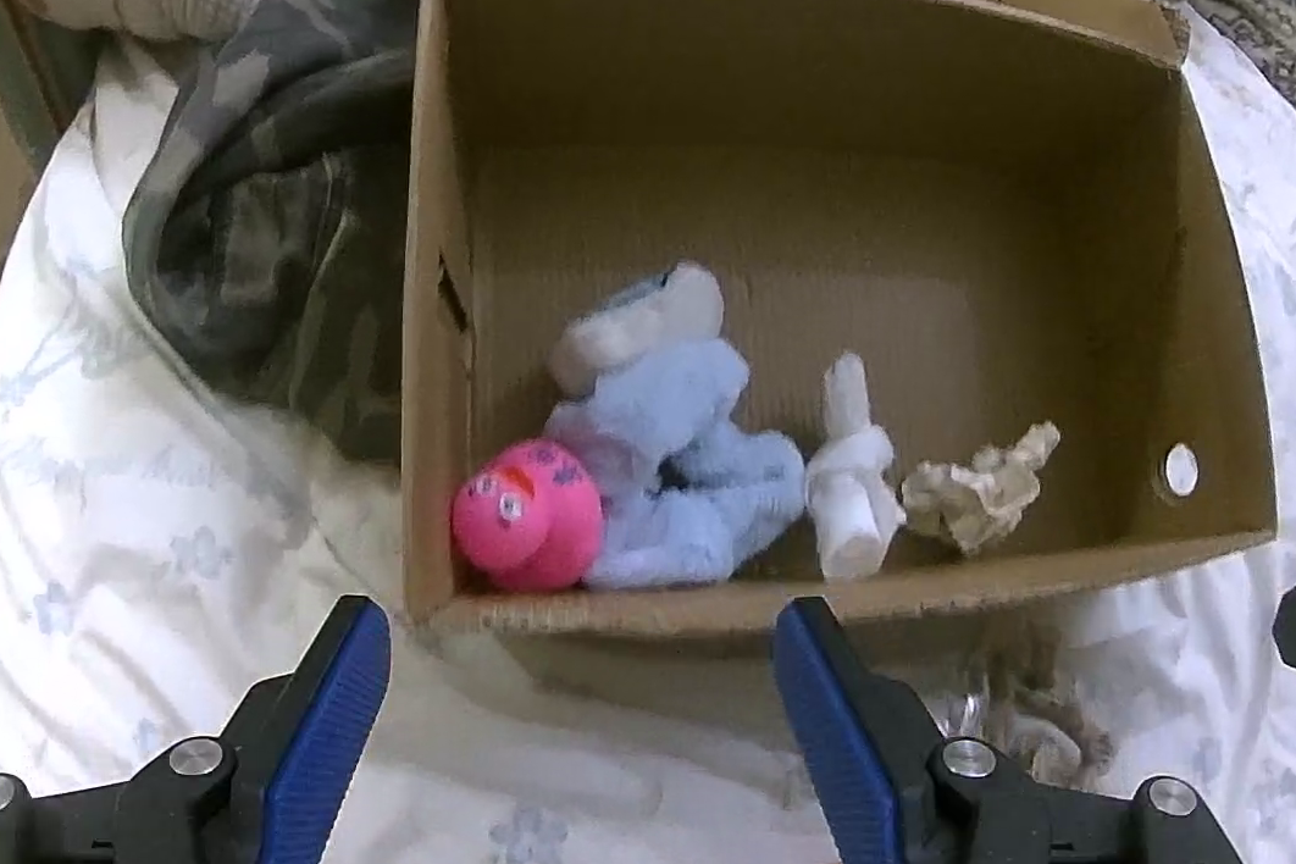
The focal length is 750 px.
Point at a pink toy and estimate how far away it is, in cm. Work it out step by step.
Pixel: (525, 513)
Edges: (478, 569), (587, 477)
Apparent size = √((587 − 478)² + (569 − 477)²) = 143 px
Real size ≈ 4.2 cm
Distance = focal length × real size / apparent size = 750 × 4.2 / 143 = 22.0 cm
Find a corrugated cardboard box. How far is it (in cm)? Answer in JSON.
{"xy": [925, 154], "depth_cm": 29.1}
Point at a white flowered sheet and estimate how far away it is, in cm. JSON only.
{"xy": [572, 853], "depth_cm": 20.0}
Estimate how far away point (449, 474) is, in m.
0.21
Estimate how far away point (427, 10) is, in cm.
18.5
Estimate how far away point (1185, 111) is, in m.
0.20
